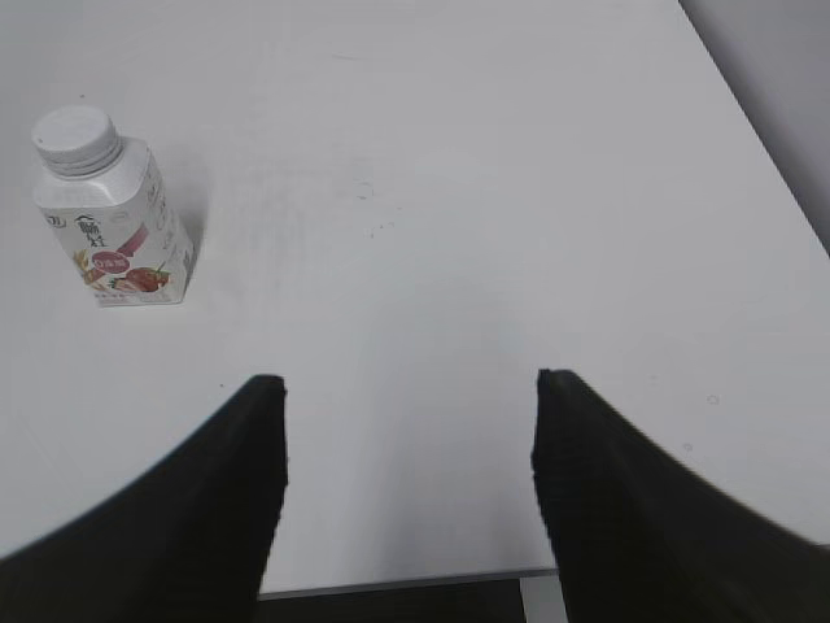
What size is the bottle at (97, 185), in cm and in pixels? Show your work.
True size: about 13.5 cm
Opposite edges: (60, 109), (157, 304)
Apparent size = sqrt((157 - 60)^2 + (304 - 109)^2) = 218 px
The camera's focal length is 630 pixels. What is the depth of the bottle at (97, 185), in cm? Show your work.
Depth = focal length * true size / apparent size = 630 * 13.5 / 218 = 39.0 cm
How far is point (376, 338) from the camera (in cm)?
41.3
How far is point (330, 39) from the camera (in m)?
0.61
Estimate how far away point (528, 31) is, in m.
0.63
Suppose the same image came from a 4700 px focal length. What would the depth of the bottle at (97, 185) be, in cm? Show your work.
Depth = focal length * true size / apparent size = 4700 * 13.5 / 218 = 291.1 cm
